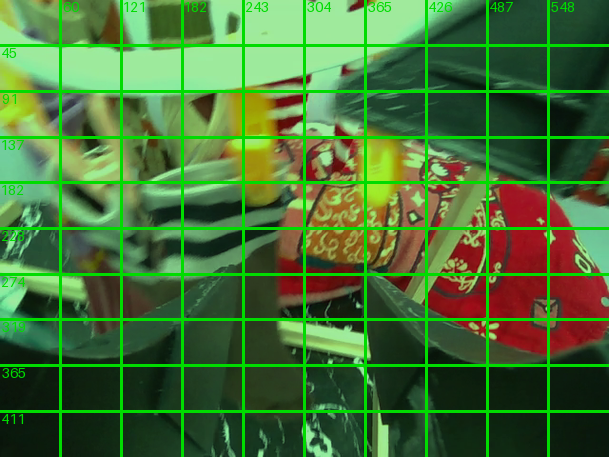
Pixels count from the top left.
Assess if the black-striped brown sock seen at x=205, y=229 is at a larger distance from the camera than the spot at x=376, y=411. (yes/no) no
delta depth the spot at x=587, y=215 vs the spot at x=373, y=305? 53.9 cm
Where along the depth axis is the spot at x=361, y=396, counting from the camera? 45.2 cm
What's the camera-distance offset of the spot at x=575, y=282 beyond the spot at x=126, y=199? 33.6 cm
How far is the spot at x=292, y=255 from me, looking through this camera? 48.0 cm
